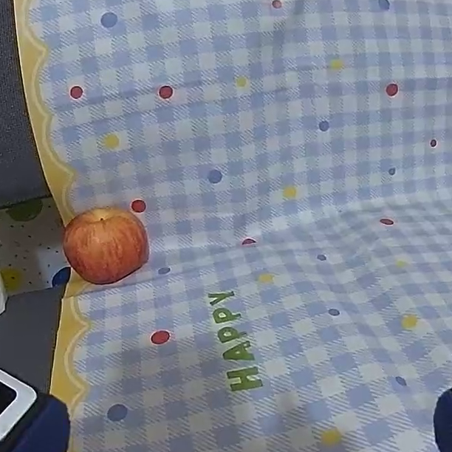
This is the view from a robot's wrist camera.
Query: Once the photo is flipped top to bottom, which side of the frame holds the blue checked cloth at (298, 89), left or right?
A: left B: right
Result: B: right
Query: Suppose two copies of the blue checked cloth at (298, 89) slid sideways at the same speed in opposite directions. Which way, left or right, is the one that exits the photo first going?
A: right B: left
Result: A: right
